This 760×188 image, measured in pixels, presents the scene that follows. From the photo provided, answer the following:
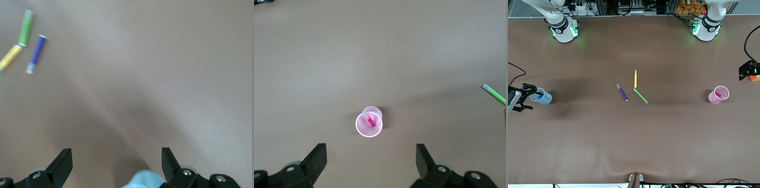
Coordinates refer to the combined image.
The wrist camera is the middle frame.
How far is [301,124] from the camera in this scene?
0.619 metres

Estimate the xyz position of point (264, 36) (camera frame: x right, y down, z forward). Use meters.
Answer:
(-0.442, -0.225, 0.573)

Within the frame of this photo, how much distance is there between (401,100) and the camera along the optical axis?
1.936ft

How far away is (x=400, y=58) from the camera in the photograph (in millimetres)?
568

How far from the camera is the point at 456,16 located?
54.0cm

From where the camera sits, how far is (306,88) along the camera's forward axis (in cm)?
59.7

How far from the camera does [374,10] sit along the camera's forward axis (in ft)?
1.793

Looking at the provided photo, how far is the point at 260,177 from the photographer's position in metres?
0.097

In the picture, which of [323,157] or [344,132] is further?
[344,132]

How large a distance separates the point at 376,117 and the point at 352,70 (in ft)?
0.663

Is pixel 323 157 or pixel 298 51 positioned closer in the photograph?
pixel 323 157

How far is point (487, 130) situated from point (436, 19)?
470 millimetres

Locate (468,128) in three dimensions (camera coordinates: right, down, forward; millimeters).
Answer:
(344, 129, 596)

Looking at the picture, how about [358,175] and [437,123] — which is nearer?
[437,123]

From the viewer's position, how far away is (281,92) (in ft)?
1.975

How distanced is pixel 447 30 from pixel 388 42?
0.714 feet

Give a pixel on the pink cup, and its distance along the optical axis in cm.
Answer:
(358,128), 52.1 cm

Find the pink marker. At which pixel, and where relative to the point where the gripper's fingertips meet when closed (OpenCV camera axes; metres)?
(370, 118), offset (-0.027, 0.019, 0.366)

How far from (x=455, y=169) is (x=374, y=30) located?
646 millimetres
